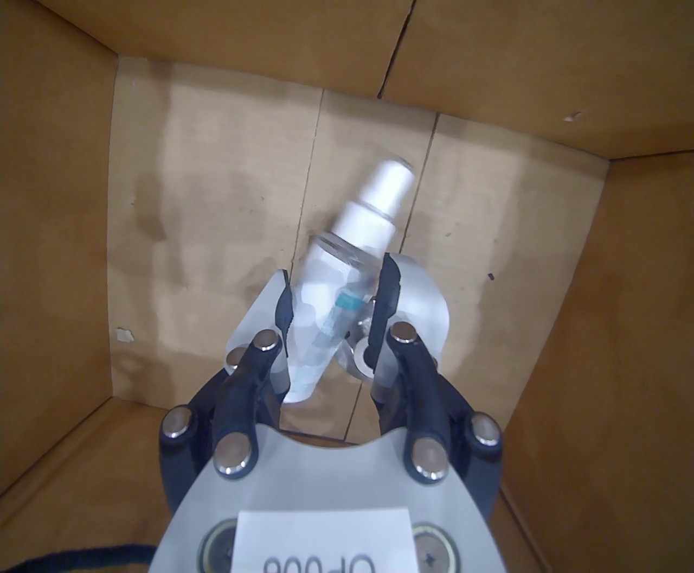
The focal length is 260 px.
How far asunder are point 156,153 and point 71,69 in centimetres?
4.9

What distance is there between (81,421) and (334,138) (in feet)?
0.754

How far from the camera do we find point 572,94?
3.42 inches

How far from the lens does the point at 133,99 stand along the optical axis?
0.133 metres

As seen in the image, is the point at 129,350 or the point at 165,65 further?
the point at 129,350

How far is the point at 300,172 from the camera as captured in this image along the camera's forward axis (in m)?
0.141

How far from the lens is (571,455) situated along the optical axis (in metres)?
0.129

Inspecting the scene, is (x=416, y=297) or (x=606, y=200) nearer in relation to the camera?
(x=416, y=297)

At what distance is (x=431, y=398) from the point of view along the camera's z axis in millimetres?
69

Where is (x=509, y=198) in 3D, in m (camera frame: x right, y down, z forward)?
(0.098, -0.044, 0.143)

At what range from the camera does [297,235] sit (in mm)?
150

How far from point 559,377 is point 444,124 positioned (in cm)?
16.3

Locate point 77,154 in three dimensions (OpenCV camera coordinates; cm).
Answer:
(-13.0, -6.1, 12.2)

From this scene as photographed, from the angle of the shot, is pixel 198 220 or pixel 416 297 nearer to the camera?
pixel 416 297

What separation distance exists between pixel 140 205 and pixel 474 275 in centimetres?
20.1

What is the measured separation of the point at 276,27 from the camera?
0.089 m

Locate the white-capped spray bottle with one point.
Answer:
(373, 201)

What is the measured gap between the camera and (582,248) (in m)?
0.148
